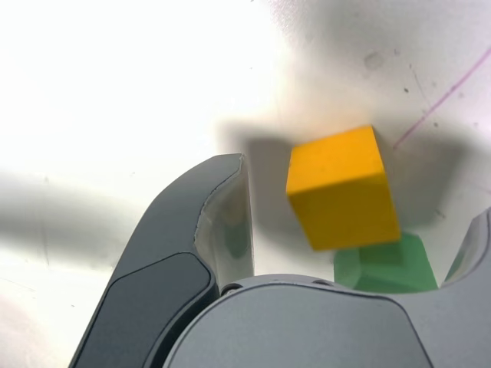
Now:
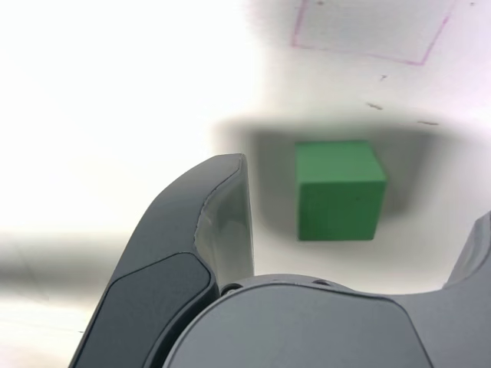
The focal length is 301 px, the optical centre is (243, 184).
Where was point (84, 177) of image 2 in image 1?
[139, 189]
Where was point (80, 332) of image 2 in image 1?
[72, 306]
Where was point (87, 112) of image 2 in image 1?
[169, 140]
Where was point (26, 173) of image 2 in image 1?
[80, 169]
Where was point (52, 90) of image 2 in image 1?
[142, 111]
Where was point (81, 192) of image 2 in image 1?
[130, 200]
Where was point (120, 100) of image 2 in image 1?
[206, 140]
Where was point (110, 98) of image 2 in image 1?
[197, 136]
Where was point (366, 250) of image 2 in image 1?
hidden
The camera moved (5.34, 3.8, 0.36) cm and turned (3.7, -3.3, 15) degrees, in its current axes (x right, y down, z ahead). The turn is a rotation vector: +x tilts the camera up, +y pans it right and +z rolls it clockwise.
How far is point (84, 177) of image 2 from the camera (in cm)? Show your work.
Same point in image 1: (139, 189)
Lens distortion: small
Without the rotation = (139, 189) rotated by (-3.7, 3.3, -15) degrees = (165, 232)
Shift in x = 165 − 84 = 81 px
Pixels from centre = 165 − 243 = -78 px
Depth = (focal length × move right − pixels from centre × move ahead) ÷ shift = (301 × 5.34 − (-78) × 0.36) ÷ 81 = (1607.34 − (-28.08)) ÷ 81 = 1635.42 ÷ 81 = 20.2 cm
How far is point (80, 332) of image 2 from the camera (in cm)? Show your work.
Same point in image 1: (72, 306)
Lens distortion: small
Without the rotation = (72, 306) rotated by (-3.7, 3.3, -15) degrees = (128, 364)
Shift in x = 128 − 80 = 48 px
Pixels from centre = 128 − 243 = -115 px
Depth = (focal length × move right − pixels from centre × move ahead) ÷ shift = (301 × 5.34 − (-115) × 0.36) ÷ 48 = (1607.34 − (-41.4)) ÷ 48 = 1648.74 ÷ 48 = 34.3 cm
